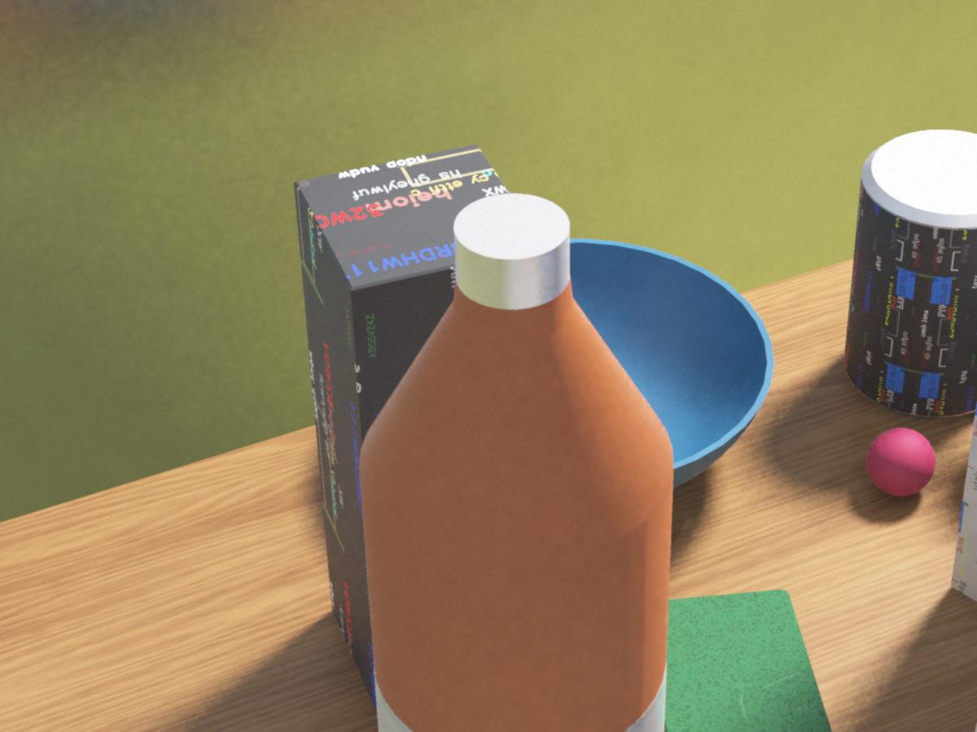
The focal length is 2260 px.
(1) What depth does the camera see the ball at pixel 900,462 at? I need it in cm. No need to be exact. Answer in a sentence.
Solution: The depth is 95 cm.
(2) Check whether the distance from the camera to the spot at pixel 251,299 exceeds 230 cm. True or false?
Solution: False
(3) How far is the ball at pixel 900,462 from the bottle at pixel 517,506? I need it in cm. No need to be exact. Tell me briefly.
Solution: Close to 39 cm.
